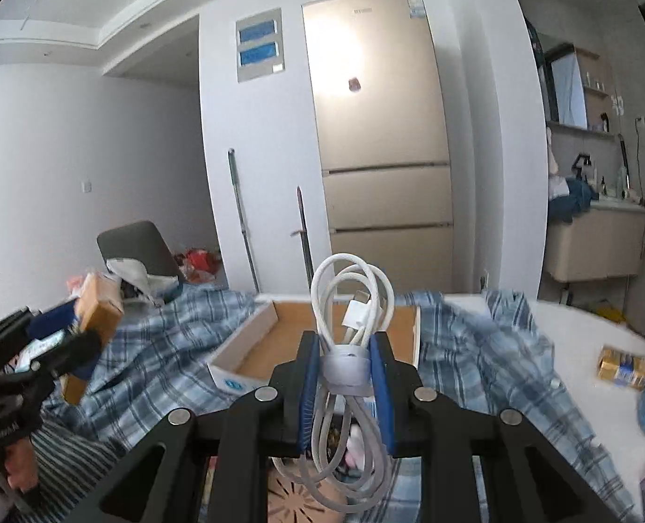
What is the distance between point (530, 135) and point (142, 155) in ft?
10.997

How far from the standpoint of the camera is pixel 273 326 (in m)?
0.467

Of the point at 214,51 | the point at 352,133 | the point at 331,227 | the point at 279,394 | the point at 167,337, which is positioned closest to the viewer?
the point at 279,394

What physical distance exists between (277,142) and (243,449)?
178.3 centimetres

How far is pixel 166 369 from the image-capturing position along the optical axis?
0.354m

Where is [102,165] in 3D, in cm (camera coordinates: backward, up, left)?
(-203.5, 91.6, 212.0)

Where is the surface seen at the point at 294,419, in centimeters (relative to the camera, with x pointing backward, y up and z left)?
(-7.0, -4.3, 0.8)

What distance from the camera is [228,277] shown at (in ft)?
6.712

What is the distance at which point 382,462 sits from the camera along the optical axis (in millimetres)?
101

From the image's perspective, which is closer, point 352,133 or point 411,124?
point 411,124

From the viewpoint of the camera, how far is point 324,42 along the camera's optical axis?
0.943 meters

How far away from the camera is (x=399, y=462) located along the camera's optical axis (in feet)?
0.679

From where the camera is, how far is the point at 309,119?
1.551 metres

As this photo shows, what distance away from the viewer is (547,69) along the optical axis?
3.568ft

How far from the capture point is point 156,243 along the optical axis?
1.062 metres

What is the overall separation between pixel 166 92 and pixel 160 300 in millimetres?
3400

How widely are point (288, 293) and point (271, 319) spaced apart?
1511 millimetres

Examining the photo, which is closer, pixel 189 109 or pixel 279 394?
pixel 279 394

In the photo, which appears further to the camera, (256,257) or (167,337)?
(256,257)

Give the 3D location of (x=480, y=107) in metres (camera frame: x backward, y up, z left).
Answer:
(-1.142, 0.792, -0.786)

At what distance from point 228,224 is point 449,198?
1.439 meters

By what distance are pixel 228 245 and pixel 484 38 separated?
198.7cm

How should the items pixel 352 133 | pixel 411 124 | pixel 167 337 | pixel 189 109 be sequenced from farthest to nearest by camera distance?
pixel 189 109
pixel 352 133
pixel 411 124
pixel 167 337
